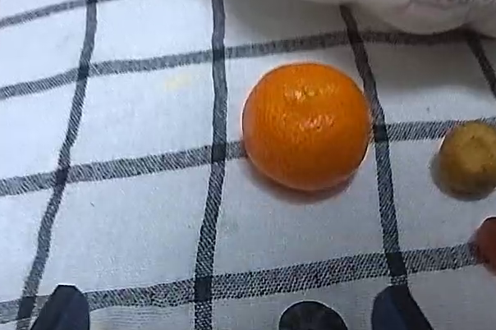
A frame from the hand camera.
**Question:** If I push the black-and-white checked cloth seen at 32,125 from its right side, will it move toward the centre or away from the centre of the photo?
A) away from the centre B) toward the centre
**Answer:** A) away from the centre

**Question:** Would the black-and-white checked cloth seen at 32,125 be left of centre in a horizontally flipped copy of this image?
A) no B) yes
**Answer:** A) no

